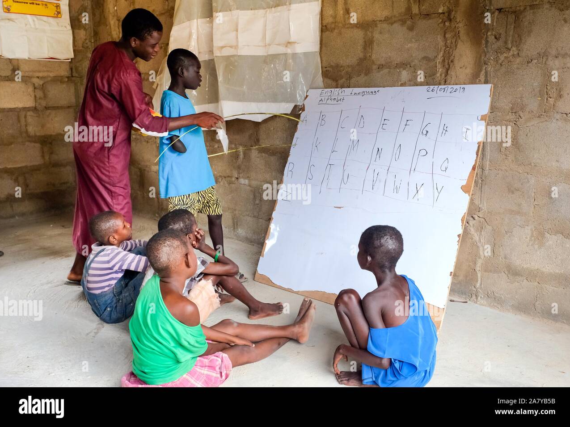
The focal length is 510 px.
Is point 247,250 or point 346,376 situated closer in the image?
point 346,376

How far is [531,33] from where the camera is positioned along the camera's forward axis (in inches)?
103

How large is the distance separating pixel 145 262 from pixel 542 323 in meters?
2.15

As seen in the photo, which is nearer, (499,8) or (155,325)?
(155,325)

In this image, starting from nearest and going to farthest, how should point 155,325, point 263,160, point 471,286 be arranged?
1. point 155,325
2. point 471,286
3. point 263,160

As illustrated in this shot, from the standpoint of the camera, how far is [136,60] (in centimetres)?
480

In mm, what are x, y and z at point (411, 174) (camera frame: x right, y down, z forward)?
(723, -224, 2921)

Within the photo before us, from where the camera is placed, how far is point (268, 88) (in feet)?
12.0

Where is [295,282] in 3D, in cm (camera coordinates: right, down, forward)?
(7, 44, 321)

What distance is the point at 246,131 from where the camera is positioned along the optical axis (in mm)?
4029

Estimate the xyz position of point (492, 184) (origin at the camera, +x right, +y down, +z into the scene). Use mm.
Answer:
(1177, -166, 2882)

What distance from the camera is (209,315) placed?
115 inches

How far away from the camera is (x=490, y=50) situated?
9.10ft

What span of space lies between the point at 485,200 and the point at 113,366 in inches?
85.5

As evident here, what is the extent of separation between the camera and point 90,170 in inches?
123

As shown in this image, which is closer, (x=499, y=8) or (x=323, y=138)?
(x=499, y=8)

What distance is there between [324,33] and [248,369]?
2264 mm

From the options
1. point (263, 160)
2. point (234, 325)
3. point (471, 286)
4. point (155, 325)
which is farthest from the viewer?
point (263, 160)

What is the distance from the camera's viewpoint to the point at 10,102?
16.2 feet

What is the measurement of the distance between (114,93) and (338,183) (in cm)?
144

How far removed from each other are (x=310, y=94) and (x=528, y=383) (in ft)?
7.26

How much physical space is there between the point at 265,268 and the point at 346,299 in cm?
128

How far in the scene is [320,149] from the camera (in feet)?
11.0
